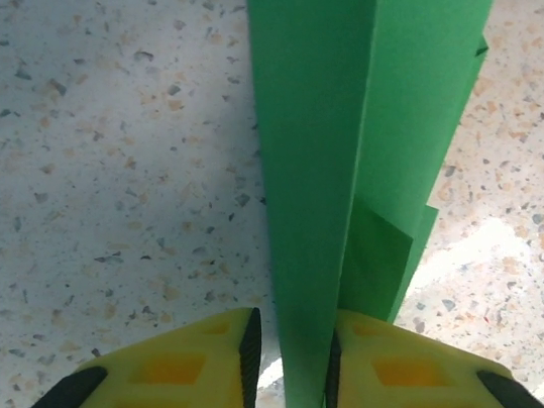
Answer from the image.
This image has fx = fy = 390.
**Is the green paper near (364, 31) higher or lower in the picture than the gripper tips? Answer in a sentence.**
In the picture, the green paper near (364, 31) appears higher than the gripper tips.

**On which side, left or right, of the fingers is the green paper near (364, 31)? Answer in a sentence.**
For the green paper near (364, 31), it's right.

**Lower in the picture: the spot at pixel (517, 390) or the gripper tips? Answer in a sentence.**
In the picture, the spot at pixel (517, 390) appears lower than the gripper tips.

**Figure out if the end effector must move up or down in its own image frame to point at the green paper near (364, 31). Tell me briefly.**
Should be up.

